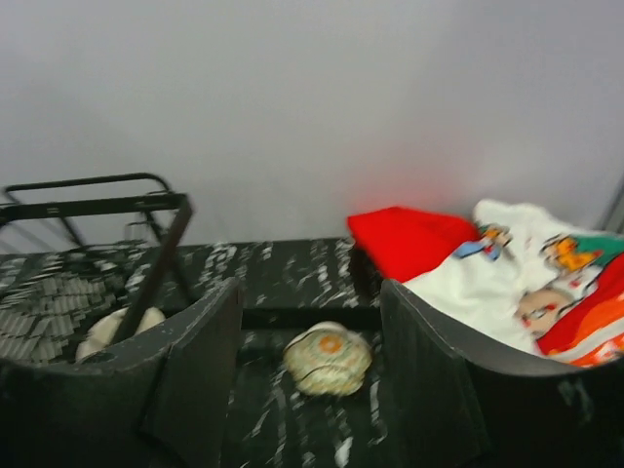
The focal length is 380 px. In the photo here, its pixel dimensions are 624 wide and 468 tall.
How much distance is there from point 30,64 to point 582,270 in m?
0.716

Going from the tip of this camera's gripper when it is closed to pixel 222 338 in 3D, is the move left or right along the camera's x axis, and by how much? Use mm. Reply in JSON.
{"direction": "left", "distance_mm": 26}

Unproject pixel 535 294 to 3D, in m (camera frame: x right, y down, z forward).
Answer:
(0.254, 0.066, 0.437)

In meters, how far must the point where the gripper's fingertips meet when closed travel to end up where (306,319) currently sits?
0.328

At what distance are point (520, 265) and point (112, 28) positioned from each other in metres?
0.553

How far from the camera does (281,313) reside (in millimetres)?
466

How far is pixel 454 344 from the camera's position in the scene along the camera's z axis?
0.083 m

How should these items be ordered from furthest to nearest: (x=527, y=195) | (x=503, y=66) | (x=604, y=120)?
(x=527, y=195) → (x=604, y=120) → (x=503, y=66)

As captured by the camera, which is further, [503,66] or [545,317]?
[503,66]

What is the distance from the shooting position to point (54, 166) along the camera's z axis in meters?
0.581

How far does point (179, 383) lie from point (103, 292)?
605mm

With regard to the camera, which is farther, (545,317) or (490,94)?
(490,94)

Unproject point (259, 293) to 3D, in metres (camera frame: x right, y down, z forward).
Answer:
(-0.085, 0.085, 0.580)

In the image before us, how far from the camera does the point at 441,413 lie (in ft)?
0.260

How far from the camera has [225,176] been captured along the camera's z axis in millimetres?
583

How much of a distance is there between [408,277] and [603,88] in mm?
337

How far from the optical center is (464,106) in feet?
1.620

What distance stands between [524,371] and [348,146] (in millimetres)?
501

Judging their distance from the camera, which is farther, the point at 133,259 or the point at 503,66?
the point at 133,259

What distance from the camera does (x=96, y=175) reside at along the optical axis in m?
0.590

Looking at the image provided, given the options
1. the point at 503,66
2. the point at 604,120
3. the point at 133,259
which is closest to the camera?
the point at 503,66

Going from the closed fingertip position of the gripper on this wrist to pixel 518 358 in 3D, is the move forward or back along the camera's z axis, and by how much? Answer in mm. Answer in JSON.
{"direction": "back", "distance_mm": 76}

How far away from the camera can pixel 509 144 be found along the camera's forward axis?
1.731ft

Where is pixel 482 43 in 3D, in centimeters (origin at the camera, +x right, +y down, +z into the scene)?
(19.4, -22.7, 44.1)

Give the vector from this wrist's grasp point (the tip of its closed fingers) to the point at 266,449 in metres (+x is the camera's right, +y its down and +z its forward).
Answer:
(-0.052, 0.210, 0.262)

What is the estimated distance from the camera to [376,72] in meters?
0.469

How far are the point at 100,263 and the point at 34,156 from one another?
0.194 meters
